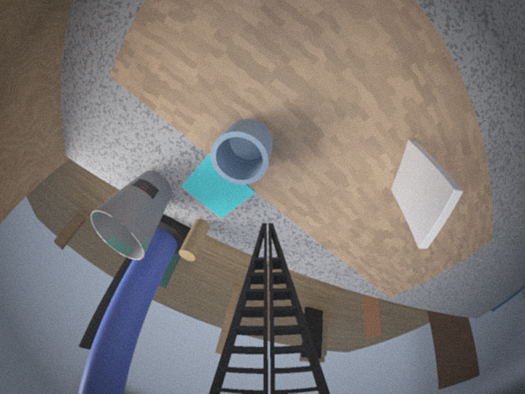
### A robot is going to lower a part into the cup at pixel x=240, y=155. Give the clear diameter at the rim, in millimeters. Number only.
45

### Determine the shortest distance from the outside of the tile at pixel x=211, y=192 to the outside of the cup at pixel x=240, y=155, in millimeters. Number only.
17

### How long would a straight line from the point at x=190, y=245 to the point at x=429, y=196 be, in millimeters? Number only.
289

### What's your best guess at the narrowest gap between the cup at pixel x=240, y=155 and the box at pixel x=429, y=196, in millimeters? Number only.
152

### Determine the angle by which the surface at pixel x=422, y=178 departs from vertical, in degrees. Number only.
0

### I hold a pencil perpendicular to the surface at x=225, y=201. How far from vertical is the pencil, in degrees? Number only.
0

